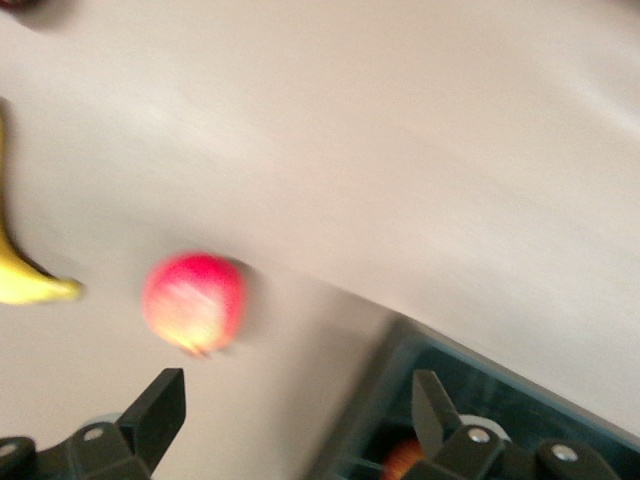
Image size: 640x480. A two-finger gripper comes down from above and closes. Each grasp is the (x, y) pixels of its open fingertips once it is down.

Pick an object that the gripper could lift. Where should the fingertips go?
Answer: [[168, 254], [232, 342]]

